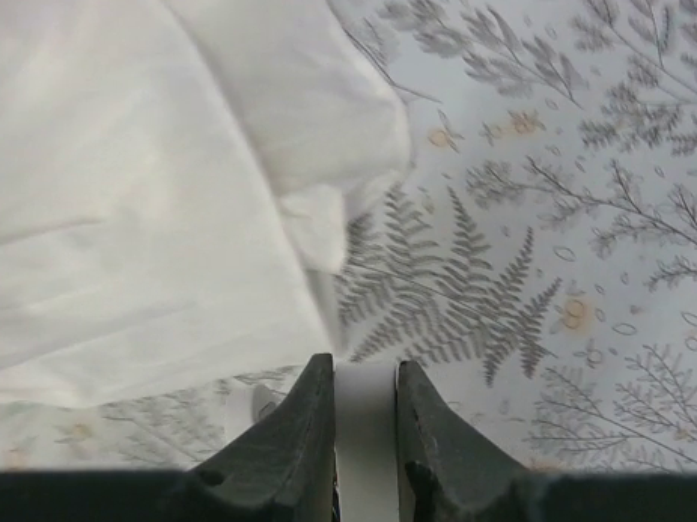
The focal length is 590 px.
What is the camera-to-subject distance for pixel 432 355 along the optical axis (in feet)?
0.913

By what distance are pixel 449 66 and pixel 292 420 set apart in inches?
9.53

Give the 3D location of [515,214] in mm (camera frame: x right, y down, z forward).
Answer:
(81, -22, 284)

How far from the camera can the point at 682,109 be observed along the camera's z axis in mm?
282

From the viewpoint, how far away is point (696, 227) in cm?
27.2

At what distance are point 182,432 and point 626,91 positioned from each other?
0.274m

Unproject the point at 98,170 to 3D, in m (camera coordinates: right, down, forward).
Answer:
(-0.111, -0.040, 0.269)

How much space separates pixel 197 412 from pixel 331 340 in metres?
0.081

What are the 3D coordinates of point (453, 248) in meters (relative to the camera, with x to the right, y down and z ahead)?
(0.051, -0.006, 0.285)

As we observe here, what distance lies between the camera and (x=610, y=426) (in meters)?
0.264

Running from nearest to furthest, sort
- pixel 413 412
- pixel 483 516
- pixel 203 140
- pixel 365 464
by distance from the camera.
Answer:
pixel 483 516 < pixel 413 412 < pixel 365 464 < pixel 203 140

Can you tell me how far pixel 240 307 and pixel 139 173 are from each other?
0.073 meters

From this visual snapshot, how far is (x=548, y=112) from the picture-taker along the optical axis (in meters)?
0.289

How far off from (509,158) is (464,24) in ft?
0.239

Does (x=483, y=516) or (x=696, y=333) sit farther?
(x=696, y=333)

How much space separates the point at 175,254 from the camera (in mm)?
267

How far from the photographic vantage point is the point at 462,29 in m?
0.301

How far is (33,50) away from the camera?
287mm

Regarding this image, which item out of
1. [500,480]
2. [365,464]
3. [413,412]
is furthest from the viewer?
[365,464]

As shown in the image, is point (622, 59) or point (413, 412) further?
point (622, 59)

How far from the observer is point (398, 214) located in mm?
290

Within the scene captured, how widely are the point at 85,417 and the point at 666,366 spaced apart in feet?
0.928

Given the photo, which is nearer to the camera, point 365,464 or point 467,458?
point 467,458
